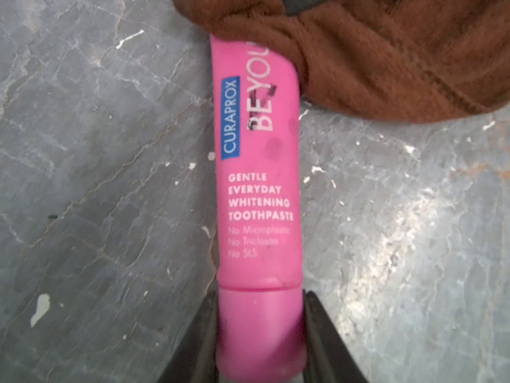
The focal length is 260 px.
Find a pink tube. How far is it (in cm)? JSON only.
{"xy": [260, 354], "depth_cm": 7.2}
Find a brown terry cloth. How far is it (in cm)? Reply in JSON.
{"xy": [428, 46], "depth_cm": 11.7}
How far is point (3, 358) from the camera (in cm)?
10.2
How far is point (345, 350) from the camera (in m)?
0.066
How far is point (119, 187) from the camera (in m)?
0.116
